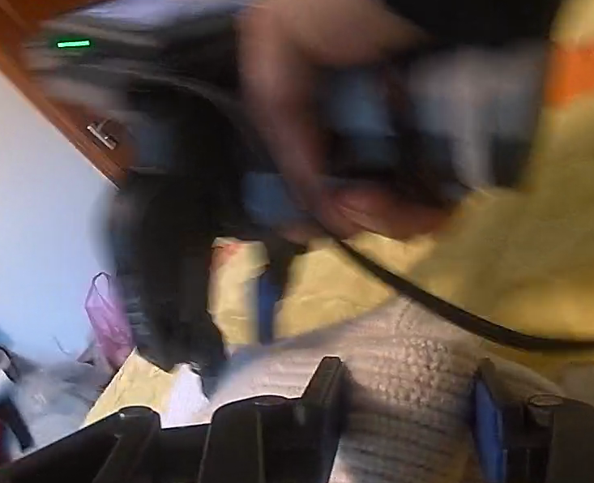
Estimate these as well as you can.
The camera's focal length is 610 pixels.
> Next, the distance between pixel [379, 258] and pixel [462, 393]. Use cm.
~25.8 cm
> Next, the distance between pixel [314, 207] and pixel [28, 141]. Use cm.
~234.6 cm
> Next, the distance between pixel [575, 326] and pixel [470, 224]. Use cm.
~12.8 cm
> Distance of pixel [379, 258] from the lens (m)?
~0.384 m
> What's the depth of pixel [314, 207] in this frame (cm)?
~21.7 cm
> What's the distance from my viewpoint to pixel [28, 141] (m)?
~2.256 m
